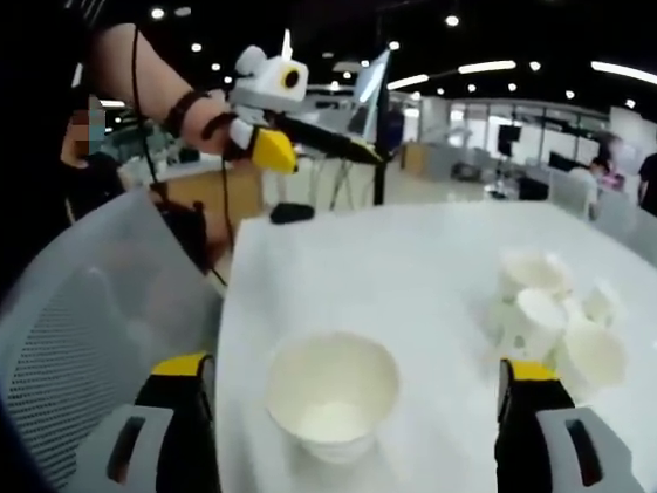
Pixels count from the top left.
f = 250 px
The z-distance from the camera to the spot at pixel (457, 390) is 165 millimetres.
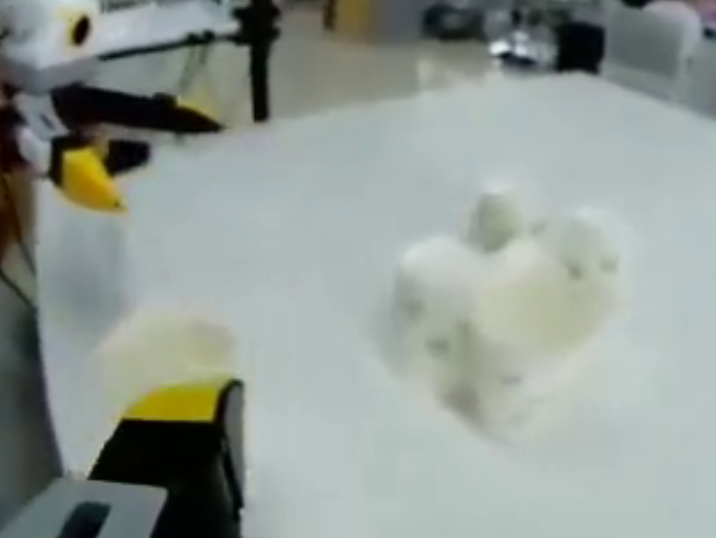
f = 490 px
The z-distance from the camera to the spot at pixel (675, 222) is 463 millimetres.
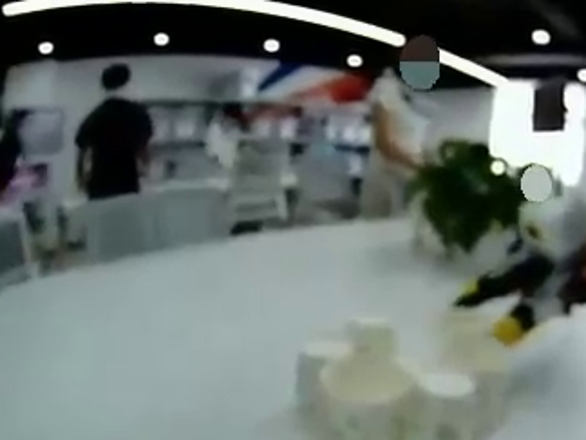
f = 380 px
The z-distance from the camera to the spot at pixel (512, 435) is 288 millimetres.
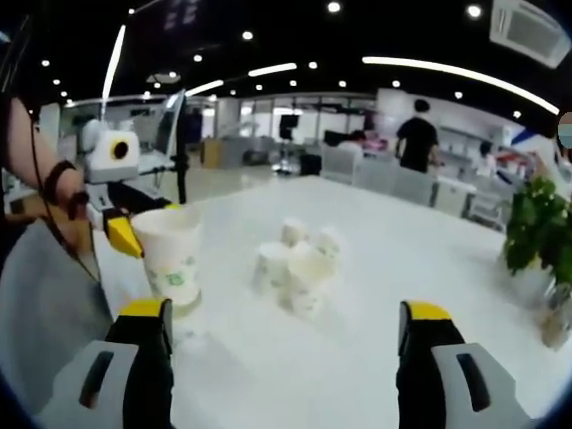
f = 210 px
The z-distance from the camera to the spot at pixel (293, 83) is 5125 millimetres.
